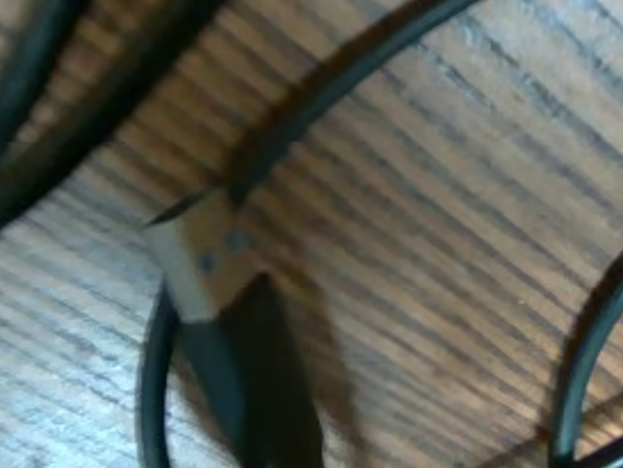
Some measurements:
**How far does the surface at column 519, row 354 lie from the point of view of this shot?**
110 millimeters

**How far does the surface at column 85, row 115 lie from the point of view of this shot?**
94 millimeters

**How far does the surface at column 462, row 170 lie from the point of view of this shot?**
100 millimeters

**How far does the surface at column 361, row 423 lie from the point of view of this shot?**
113 millimeters

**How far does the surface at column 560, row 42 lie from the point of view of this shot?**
94 millimeters

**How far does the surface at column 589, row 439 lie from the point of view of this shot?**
116 millimeters

